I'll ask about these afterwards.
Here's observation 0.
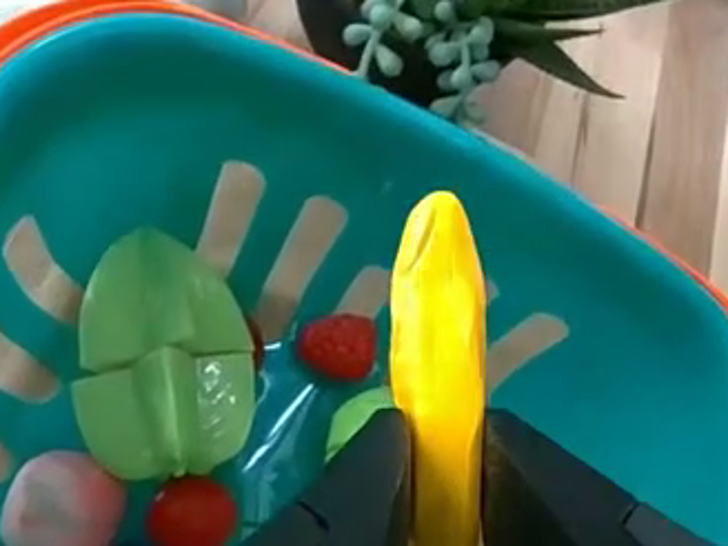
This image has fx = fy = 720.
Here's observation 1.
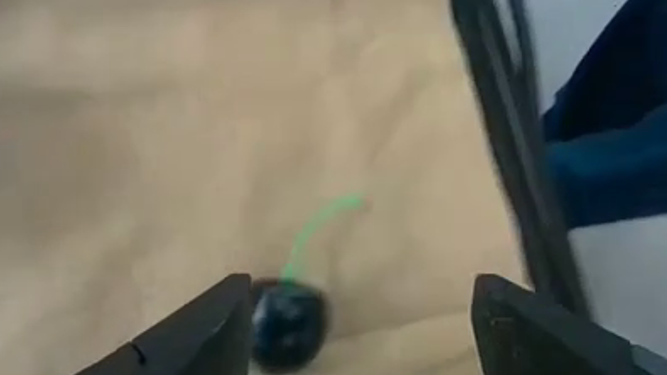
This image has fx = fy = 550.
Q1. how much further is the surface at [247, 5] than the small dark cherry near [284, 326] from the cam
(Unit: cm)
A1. 3.4

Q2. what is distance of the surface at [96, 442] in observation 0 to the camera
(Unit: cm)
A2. 19.3

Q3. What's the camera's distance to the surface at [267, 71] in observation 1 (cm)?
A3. 16.3

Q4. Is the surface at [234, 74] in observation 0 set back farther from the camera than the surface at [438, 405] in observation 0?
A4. yes

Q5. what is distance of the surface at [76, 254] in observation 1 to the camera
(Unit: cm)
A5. 13.3

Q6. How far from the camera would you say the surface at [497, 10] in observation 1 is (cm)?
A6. 19.7

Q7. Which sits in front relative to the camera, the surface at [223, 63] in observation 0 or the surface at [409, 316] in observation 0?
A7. surface at [409, 316] in observation 0

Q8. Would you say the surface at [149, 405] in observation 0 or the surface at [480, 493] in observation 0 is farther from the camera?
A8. surface at [149, 405] in observation 0

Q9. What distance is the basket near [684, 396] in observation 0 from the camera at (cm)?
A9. 20.4

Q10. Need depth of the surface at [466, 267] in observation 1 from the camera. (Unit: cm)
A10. 16.7

